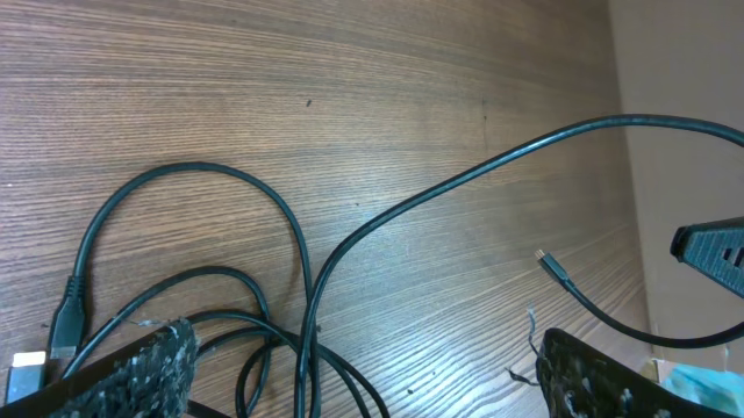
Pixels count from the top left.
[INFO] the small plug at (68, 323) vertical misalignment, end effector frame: 7.4 centimeters down
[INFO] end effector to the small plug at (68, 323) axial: 8.5 centimeters
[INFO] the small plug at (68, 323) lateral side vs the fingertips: left
